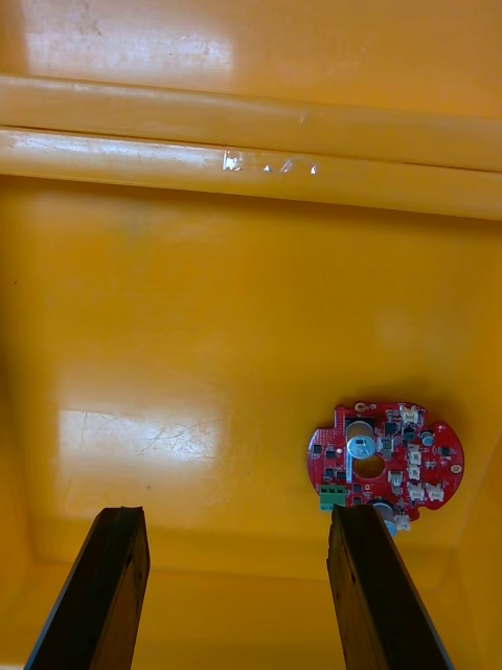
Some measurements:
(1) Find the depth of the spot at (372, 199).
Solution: 14.1 cm.
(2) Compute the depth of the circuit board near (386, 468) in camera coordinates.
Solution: 24.7 cm.
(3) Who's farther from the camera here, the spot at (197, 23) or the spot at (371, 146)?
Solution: The spot at (197, 23).
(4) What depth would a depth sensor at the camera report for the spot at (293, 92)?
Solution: 18.6 cm.
